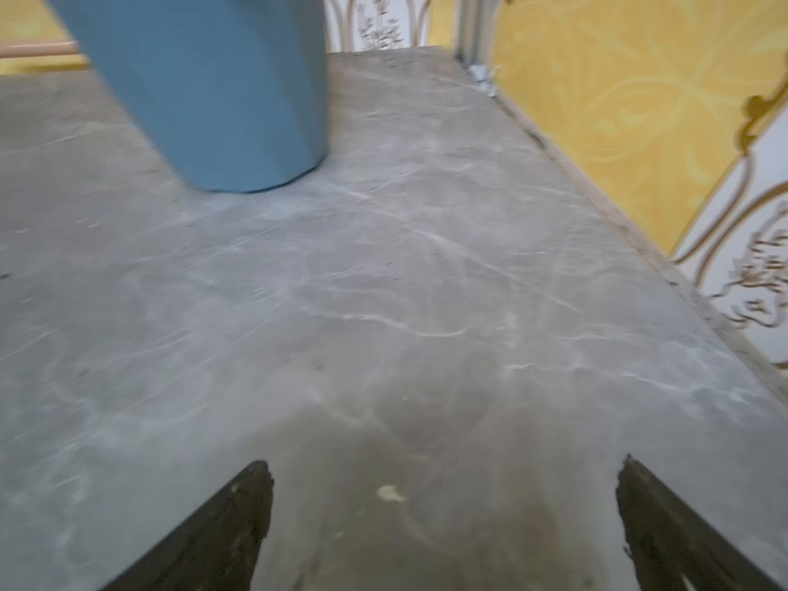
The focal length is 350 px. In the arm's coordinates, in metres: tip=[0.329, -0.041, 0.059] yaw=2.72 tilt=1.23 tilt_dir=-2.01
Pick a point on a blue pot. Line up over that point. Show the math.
Blue pot: at (199, 36)
Where the gripper would land: (430, 528)
Gap right in the image: about -0.116 m
Gap up in the image: about 0.161 m
Image right, in the arm's axes = (cos(yaw), sin(yaw)) = (cos(2.72), sin(2.72)) = (-0.912, 0.409)
Image up, in the arm's axes = (-sin(yaw), cos(yaw)) = (-0.409, -0.912)
Move = gap right * image right + gap up * image up = -0.116 * (-0.912, 0.409) + 0.161 * (-0.409, -0.912) = (0.040, -0.194) m
Target = tip + move = (0.329, -0.041) + (0.040, -0.194) = (0.369, -0.235) m
Length of the move = sqrt(0.040^2 + (-0.194)^2) = 0.198 m
Lined up before moving (within 0.02 m)? 0.198 >= 0.02, so no
